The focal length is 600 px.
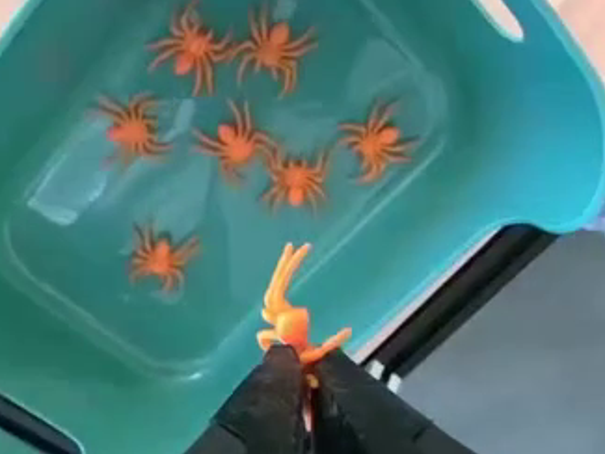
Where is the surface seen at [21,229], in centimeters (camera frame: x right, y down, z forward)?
(-11.2, 0.1, 23.2)

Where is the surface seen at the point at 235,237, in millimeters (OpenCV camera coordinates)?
(-28, 4, 244)

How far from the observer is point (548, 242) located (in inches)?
10.55

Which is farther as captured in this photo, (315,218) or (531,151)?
(315,218)

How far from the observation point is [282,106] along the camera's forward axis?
22.8cm

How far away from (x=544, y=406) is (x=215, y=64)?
1.303 metres

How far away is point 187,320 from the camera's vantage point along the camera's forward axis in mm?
255

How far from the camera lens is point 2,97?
0.164m

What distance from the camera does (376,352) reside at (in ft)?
0.895

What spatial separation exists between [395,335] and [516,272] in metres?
0.059

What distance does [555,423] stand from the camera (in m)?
1.332

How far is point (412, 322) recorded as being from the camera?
0.890 feet

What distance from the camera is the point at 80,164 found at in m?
0.226

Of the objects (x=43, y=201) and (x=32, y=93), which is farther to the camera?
(x=43, y=201)

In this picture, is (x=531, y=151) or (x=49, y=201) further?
(x=49, y=201)

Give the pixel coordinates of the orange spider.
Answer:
(293, 326)

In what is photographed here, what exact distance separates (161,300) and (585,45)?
19.2cm

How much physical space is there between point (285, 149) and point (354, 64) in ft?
0.130

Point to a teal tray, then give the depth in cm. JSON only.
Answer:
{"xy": [527, 138], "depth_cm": 19.8}
